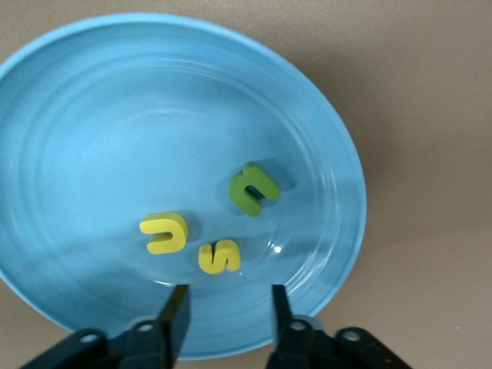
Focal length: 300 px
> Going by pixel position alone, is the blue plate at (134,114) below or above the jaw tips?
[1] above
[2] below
1
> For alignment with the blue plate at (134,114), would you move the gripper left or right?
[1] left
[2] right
1
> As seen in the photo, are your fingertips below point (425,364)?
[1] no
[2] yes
1
